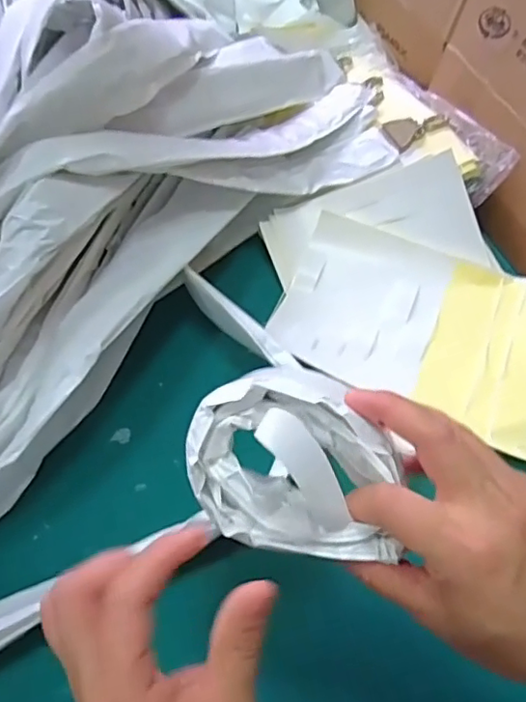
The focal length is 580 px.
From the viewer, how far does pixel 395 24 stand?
2.355 ft

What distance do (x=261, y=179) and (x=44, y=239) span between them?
240 millimetres

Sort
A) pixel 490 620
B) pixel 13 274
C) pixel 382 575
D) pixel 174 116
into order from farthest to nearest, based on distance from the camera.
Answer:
pixel 174 116, pixel 13 274, pixel 382 575, pixel 490 620

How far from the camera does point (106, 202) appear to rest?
46.4cm

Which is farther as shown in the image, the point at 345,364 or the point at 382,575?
the point at 345,364

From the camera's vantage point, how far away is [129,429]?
0.484 meters

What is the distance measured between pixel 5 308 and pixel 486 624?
364 millimetres

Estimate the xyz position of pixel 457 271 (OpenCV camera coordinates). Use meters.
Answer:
(0.186, -0.075, 0.557)

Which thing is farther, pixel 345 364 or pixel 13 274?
pixel 345 364

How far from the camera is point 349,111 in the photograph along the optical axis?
0.640m

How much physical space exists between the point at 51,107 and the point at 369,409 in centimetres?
34.9

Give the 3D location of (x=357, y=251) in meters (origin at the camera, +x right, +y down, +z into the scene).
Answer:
(0.093, -0.098, 0.577)

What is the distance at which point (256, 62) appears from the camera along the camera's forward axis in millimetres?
633

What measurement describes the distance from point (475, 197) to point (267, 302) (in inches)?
9.43

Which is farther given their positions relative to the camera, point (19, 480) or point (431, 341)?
point (431, 341)

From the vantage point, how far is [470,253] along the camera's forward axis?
0.571 meters

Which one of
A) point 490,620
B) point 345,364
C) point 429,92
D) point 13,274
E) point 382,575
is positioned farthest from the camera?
point 429,92

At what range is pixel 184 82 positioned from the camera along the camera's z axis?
1.873 ft

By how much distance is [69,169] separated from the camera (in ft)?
1.471

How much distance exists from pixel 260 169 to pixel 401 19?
290 mm

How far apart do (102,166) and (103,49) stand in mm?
93

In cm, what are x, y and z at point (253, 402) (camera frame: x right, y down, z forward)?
(-0.4, 2.4, 27.3)

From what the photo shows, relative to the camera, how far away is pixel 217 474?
272 mm
